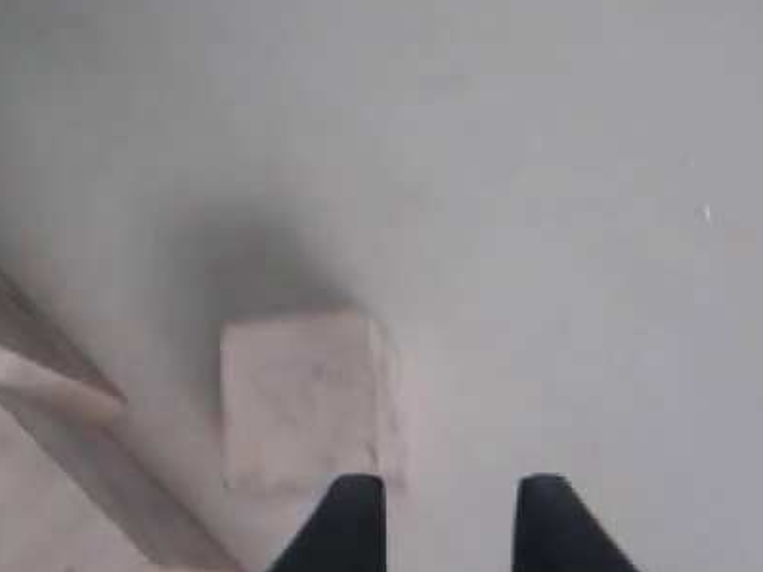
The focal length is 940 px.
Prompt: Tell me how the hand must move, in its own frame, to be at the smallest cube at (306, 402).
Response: The gripper should go 3.2 cm left, 3.6 cm down and 10.4 cm forward.

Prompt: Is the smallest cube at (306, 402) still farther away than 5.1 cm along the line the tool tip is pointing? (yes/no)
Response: yes

